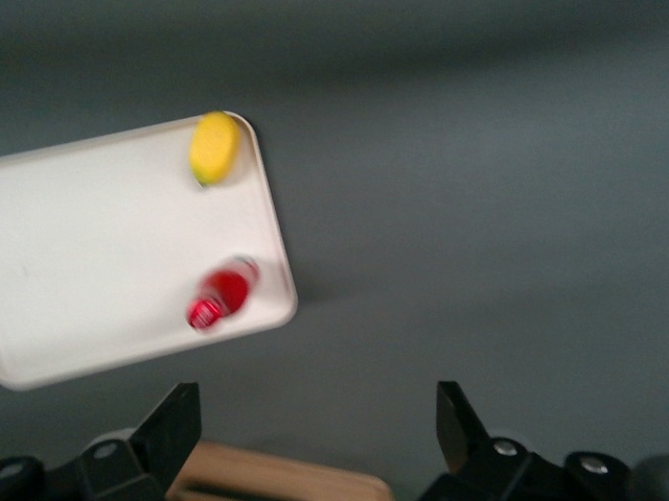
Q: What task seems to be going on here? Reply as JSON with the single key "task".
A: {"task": "picking up or placing small items on a tray"}
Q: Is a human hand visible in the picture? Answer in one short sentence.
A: No, there is no human hand in view.
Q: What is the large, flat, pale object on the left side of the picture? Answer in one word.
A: Tray
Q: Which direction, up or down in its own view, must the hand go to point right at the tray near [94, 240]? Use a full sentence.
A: To be aimed dead at the tray near [94, 240], I should move in my camera view up.
